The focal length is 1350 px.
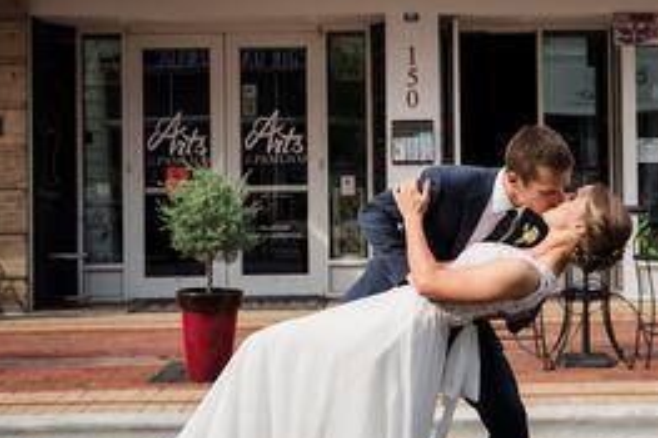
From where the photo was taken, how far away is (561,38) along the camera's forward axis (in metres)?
13.5

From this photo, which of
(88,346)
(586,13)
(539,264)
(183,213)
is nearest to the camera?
(539,264)

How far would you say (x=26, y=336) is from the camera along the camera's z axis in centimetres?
1159

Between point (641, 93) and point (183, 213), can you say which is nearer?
point (183, 213)

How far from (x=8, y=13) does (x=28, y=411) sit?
6.03 metres

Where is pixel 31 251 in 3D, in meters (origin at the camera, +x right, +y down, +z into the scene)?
(-2.82, 0.30, 13.18)

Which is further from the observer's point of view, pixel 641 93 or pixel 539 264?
pixel 641 93

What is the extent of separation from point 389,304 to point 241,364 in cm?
55

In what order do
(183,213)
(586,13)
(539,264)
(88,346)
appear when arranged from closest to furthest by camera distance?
(539,264) < (183,213) < (88,346) < (586,13)

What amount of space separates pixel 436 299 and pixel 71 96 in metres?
9.93

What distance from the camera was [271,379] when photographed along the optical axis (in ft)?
15.4

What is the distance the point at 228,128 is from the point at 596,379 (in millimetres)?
6156

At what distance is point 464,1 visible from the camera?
42.9ft

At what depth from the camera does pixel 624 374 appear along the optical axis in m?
8.86

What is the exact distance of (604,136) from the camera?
44.3ft

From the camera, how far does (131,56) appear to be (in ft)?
45.5

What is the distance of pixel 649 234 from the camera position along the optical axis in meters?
12.2

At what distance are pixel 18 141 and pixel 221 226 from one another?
202 inches

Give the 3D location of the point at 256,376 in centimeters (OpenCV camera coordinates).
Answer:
(-25, 54, 470)

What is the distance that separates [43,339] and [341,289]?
352 centimetres

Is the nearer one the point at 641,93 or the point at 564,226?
the point at 564,226

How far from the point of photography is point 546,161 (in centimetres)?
457

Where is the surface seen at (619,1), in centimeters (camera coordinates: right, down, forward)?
(284, -213, 1297)
